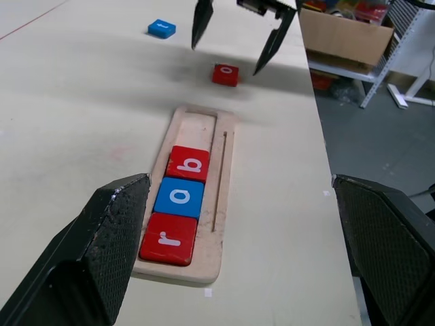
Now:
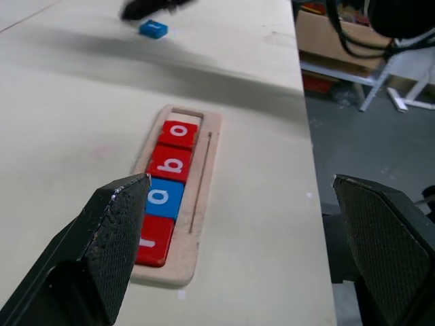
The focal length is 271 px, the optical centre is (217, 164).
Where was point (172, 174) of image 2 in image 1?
[192, 173]
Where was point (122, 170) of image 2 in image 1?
[141, 171]
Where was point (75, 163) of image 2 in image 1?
[94, 164]
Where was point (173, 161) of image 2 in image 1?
[192, 161]
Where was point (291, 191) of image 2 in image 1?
[308, 189]
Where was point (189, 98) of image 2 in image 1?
[202, 98]
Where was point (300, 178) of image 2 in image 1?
[315, 176]
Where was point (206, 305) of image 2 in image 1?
[234, 302]
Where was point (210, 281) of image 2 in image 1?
[235, 279]
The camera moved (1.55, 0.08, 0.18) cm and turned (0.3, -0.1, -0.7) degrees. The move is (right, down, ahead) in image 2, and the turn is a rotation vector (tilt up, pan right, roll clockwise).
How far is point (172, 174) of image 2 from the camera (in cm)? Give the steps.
Same point in image 1: (192, 173)
Lens distortion: small
With the camera's turn undone = (192, 173) rotated by (-0.3, 0.1, 0.7) degrees = (192, 174)
Disparity in x = 192 - 172 = 20 px
Pixels from centre = 192 - 217 = -25 px
Depth = (focal length · move right - pixels from centre · move ahead) / disparity = (271 · 1.55 - (-25) · 0.18) / 20 = (420.05 - (-4.5)) / 20 = 424.55 / 20 = 21.2 cm
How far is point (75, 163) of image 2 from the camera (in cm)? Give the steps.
Same point in image 1: (94, 164)
Lens distortion: small
With the camera's turn undone = (94, 164) rotated by (-0.3, 0.1, 0.7) degrees = (95, 164)
Disparity in x = 95 - 75 = 20 px
Pixels from centre = 95 - 217 = -122 px
Depth = (focal length · move right - pixels from centre · move ahead) / disparity = (271 · 1.55 - (-122) · 0.18) / 20 = (420.05 - (-21.96)) / 20 = 442.01 / 20 = 22.1 cm
